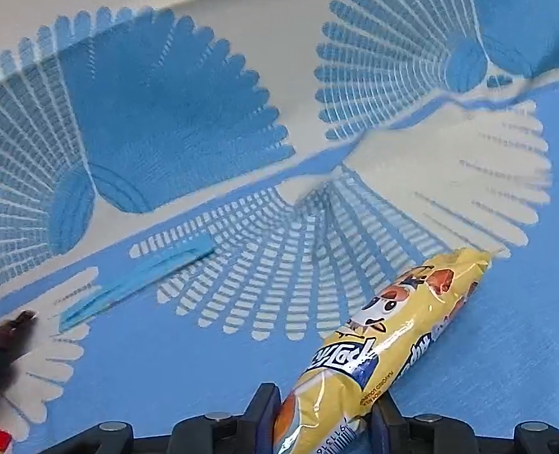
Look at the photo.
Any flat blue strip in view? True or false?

True

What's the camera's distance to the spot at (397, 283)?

Roughly 5.9 in

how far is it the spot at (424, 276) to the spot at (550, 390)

Roughly 2.3 in

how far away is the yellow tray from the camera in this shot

Not in frame

